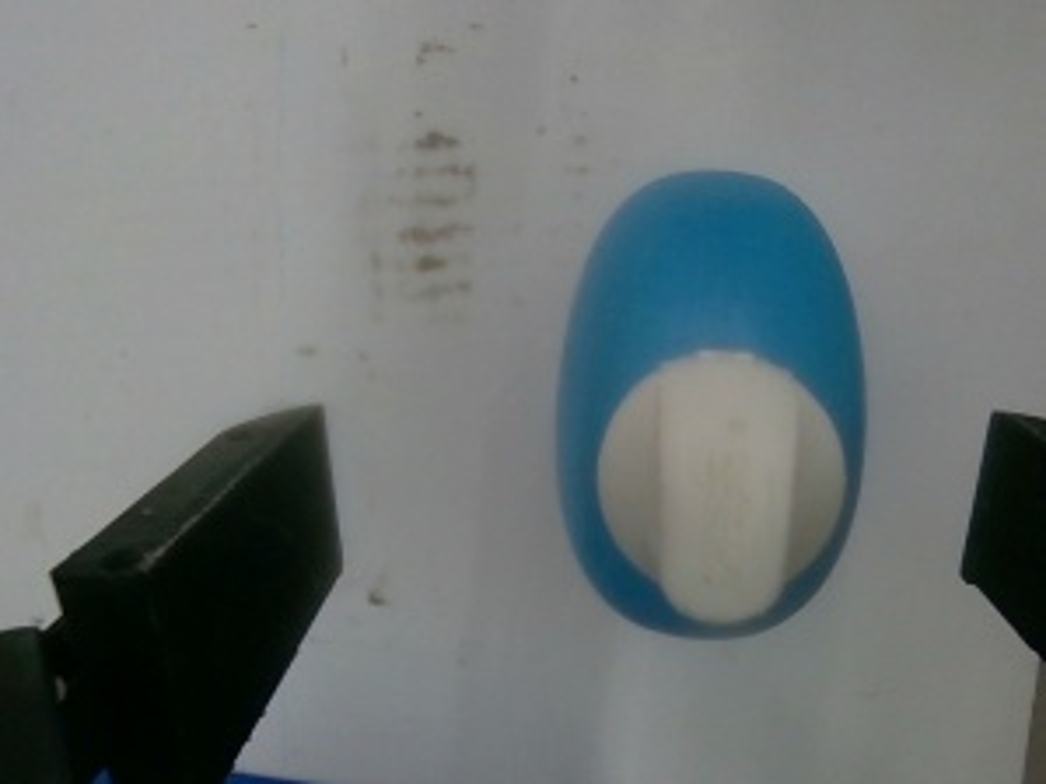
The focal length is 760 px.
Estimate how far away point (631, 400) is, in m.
0.105
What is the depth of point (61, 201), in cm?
30.3
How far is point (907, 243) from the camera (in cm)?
27.2
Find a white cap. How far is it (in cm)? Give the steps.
Location: (718, 449)
Endpoints: (638, 563), (808, 392)
Apparent size = √((808 − 638)² + (563 − 392)²) = 241 px
Actual size ≈ 3.1 cm
Depth = focal length × actual size ÷ apparent size = 760 × 3.1 ÷ 241 = 9.8 cm
